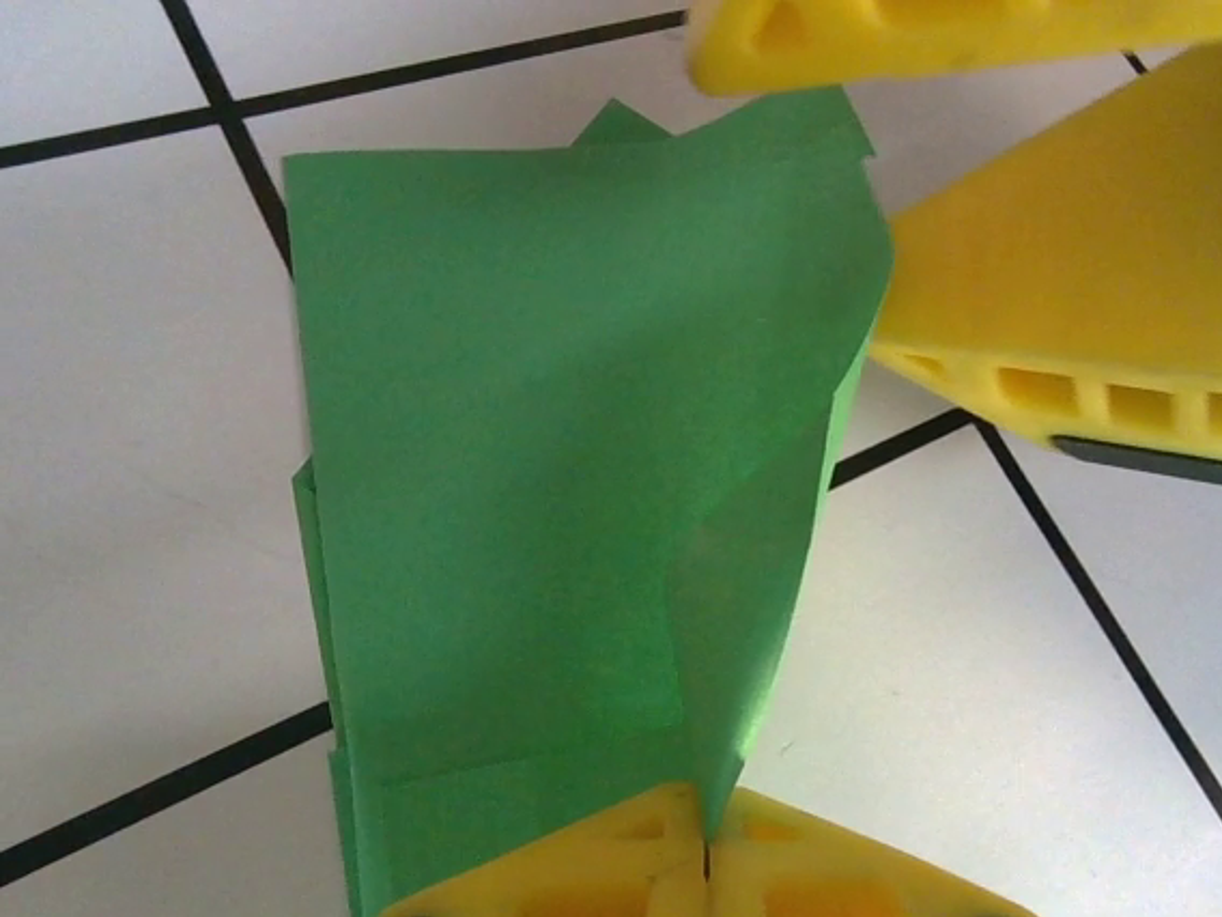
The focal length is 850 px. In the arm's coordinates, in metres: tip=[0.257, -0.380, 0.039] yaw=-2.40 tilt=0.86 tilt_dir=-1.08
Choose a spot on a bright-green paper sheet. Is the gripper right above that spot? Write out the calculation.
Bright-green paper sheet: pixel (581, 356)
Going straight down, the gripper lands at: (637, 834)
Error right in the picture ≈ -0.012 m
Error up in the picture ≈ 0.074 m
Picture right, in the arm's axes = (cos(yaw), sin(yaw)) = (cos(-2.40), sin(-2.40)) = (-0.737, -0.675)
Picture up, in the arm's axes = (-sin(yaw), cos(yaw)) = (0.675, -0.737)
Move = error right × picture right + error up × picture up = -0.012 × (-0.737, -0.675) + 0.074 × (0.675, -0.737) = (0.059, -0.046) m
Target = tip + move = (0.257, -0.380) + (0.059, -0.046) = (0.316, -0.426) m
Distance to move = √(0.059² + (-0.046)²) = 0.075 m
Lined up (within 0.02 m)? 0.075 ≥ 0.02, so no
